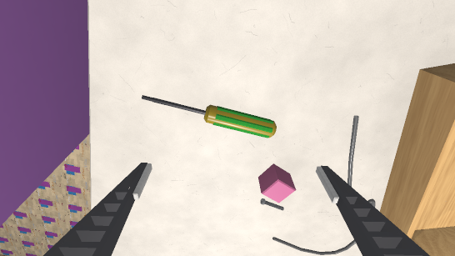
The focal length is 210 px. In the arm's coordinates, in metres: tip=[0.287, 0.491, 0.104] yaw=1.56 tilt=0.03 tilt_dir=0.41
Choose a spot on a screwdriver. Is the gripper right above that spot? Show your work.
Screwdriver: at (228, 118)
Where the gripper would land: (229, 95)
Gap right in the picture ≈ 0.000 m
Gap up in the picture ≈ -0.016 m
Picture right, in the arm's axes = (cos(yaw), sin(yaw)) = (cos(1.56), sin(1.56)) = (0.011, 1.000)
Picture up, in the arm's axes = (-sin(yaw), cos(yaw)) = (-1.000, 0.011)
Move = gap right · picture right + gap up · picture up = 0.000 · (0.011, 1.000) + (-0.016) · (-1.000, 0.011) = (0.016, 0.000) m
Target = tip + move = (0.287, 0.491) + (0.016, 0.000) = (0.303, 0.491) m
Distance to move = √(0.016² + 0.000²) = 0.016 m
Lined up (within 0.02 m)? 0.016 < 0.02, so yes
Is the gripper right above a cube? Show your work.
Cube: at (276, 183)
Where the gripper would land: (229, 95)
Gap right in the picture ≈ 0.054 m
Gap up in the picture ≈ -0.092 m
Picture right, in the arm's axes = (cos(yaw), sin(yaw)) = (cos(1.56), sin(1.56)) = (0.011, 1.000)
Picture up, in the arm's axes = (-sin(yaw), cos(yaw)) = (-1.000, 0.011)
Move = gap right · picture right + gap up · picture up = 0.054 · (0.011, 1.000) + (-0.092) · (-1.000, 0.011) = (0.093, 0.053) m
Target = tip + move = (0.287, 0.491) + (0.093, 0.053) = (0.380, 0.544) m
Distance to move = √(0.093² + 0.053²) = 0.107 m
Lined up (within 0.02 m)? 0.107 ≥ 0.02, so no
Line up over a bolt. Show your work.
Bolt: at (271, 204)
Where the gripper would land: (229, 95)
Gap right in the picture ≈ 0.061 m
Gap up in the picture ≈ -0.155 m
Picture right, in the arm's axes = (cos(yaw), sin(yaw)) = (cos(1.56), sin(1.56)) = (0.011, 1.000)
Picture up, in the arm's axes = (-sin(yaw), cos(yaw)) = (-1.000, 0.011)
Move = gap right · picture right + gap up · picture up = 0.061 · (0.011, 1.000) + (-0.155) · (-1.000, 0.011) = (0.156, 0.059) m
Target = tip + move = (0.287, 0.491) + (0.156, 0.059) = (0.443, 0.550) m
Distance to move = √(0.156² + 0.059²) = 0.167 m
Lined up already (within 0.02 m)? 0.167 ≥ 0.02, so no
